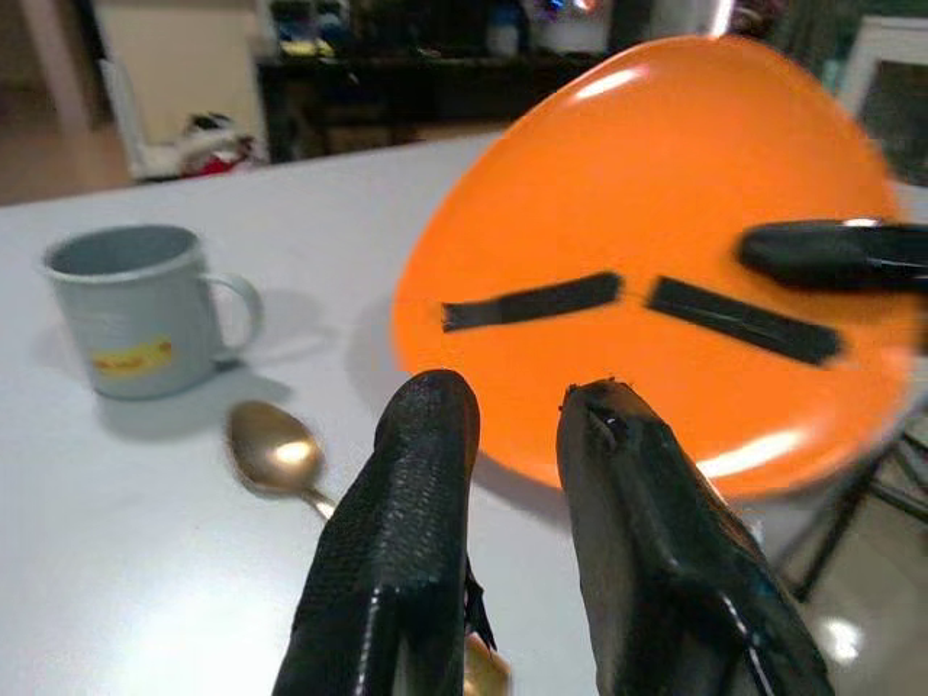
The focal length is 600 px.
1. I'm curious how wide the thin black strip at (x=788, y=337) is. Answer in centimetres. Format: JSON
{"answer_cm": 1.6}
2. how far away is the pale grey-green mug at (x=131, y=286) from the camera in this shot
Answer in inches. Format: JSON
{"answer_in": 11.5}
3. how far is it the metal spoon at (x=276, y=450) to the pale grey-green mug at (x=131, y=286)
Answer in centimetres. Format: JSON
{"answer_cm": 10.9}
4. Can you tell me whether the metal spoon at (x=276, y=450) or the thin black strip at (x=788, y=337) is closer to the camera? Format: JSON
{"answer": "thin black strip"}
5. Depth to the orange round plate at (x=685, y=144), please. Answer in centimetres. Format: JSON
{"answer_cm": 29.0}
